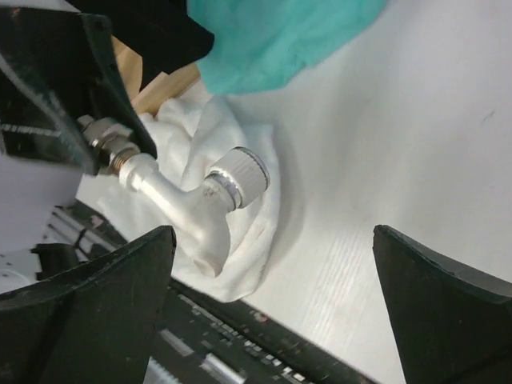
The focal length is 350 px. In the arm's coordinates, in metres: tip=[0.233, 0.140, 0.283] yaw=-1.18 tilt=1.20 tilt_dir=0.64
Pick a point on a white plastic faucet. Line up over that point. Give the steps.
White plastic faucet: pixel (196, 210)
Going straight down, the gripper lands at: (409, 259)
Gap right in the image ≈ -0.071 m
Gap up in the image ≈ 0.021 m
Image right, in the arm's axes = (cos(yaw), sin(yaw)) = (cos(-1.18), sin(-1.18)) = (0.381, -0.925)
Image up, in the arm's axes = (-sin(yaw), cos(yaw)) = (0.925, 0.381)
Move = gap right * image right + gap up * image up = -0.071 * (0.381, -0.925) + 0.021 * (0.925, 0.381) = (-0.008, 0.074) m
Goal = tip + move = (0.233, 0.140) + (-0.008, 0.074) = (0.225, 0.214) m
Length of the move = sqrt((-0.008)^2 + 0.074^2) = 0.074 m
Lined up to begin with (within 0.02 m)? 0.074 >= 0.02, so no
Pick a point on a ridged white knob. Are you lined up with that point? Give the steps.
Ridged white knob: pixel (241, 167)
Going straight down, the gripper lands at: (409, 259)
Gap right in the image ≈ -0.054 m
Gap up in the image ≈ 0.051 m
Image right, in the arm's axes = (cos(yaw), sin(yaw)) = (cos(-1.18), sin(-1.18)) = (0.381, -0.925)
Image up, in the arm's axes = (-sin(yaw), cos(yaw)) = (0.925, 0.381)
Move = gap right * image right + gap up * image up = -0.054 * (0.381, -0.925) + 0.051 * (0.925, 0.381) = (0.027, 0.069) m
Goal = tip + move = (0.233, 0.140) + (0.027, 0.069) = (0.260, 0.209) m
Length of the move = sqrt(0.027^2 + 0.069^2) = 0.074 m
Lined up (within 0.02 m)? 0.074 >= 0.02, so no
